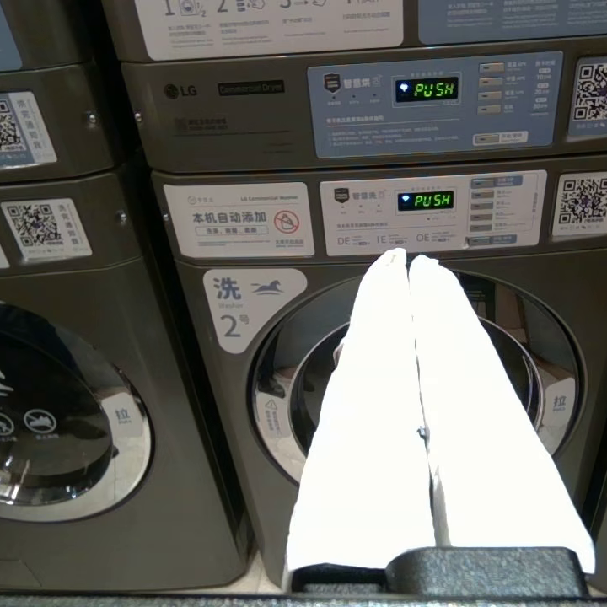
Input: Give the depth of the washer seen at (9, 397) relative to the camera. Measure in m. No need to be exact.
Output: 0.95 metres.
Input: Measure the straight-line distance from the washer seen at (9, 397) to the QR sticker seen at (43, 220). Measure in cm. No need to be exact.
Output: 38 centimetres.
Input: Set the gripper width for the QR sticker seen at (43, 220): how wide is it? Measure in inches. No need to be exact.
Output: 4 inches.
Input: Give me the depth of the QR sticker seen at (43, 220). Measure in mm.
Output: 747 millimetres.
